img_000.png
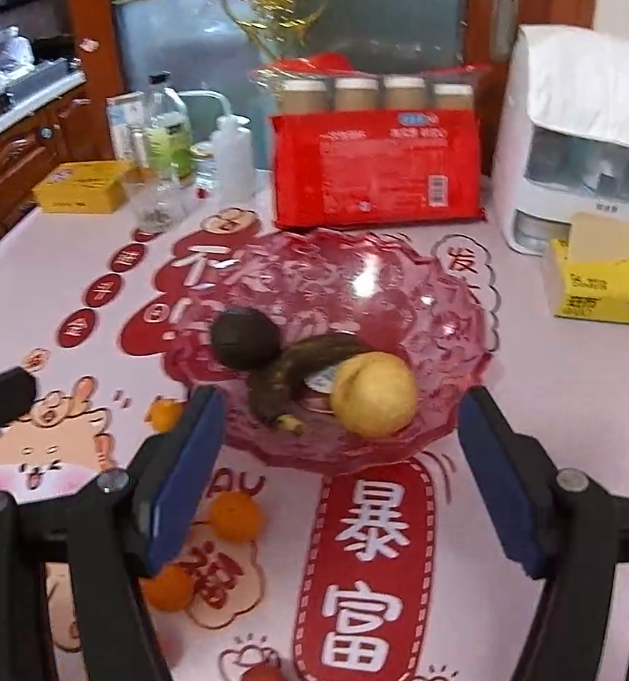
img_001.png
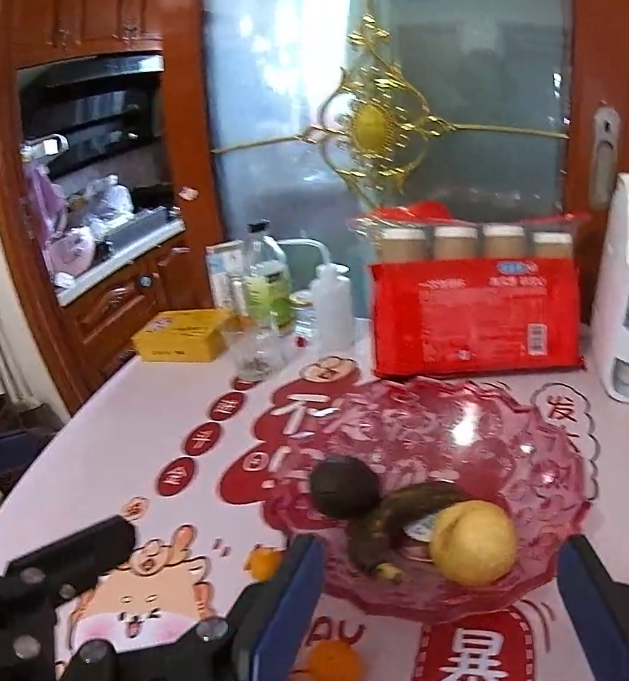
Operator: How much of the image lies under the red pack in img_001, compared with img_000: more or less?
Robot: less
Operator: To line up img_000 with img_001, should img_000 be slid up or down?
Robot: down
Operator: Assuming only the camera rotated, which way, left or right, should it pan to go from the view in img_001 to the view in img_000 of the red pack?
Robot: right
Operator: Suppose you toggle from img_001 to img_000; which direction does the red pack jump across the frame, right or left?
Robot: left
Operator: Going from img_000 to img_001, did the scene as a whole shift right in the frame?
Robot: yes
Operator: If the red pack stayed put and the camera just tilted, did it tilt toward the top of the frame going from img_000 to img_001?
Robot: yes
